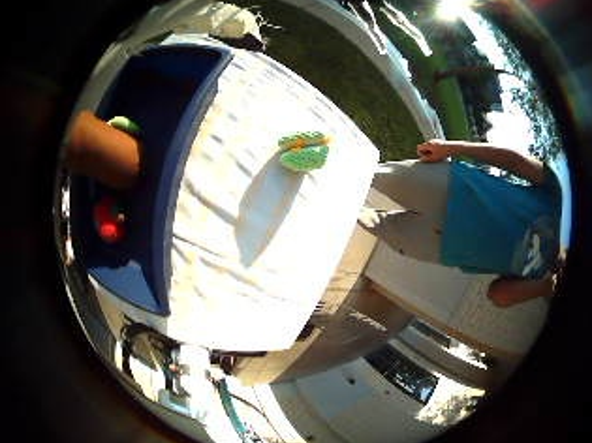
Query: Which is further into the scene, point (305, 233) or point (346, 241)? Format: JSON
Result: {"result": "point (346, 241)"}
Query: What distance is point (416, 132) from the camera at in centimetres? Format: JSON
Result: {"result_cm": 153.0}
Query: Tell me the distance from the viewpoint to point (262, 321). Give it in centimetres. Format: JSON
Result: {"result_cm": 32.9}
Query: From the camera's point of view, is point (397, 115) or point (429, 126) farther away? Format: JSON
Result: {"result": "point (429, 126)"}
Query: What's the straight distance from point (346, 241) over to point (209, 183) in centimetres? Format: JSON
Result: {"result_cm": 34.9}
Query: camera to point (209, 183) distance pls
Give it in centimetres. Format: JSON
Result: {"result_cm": 21.7}
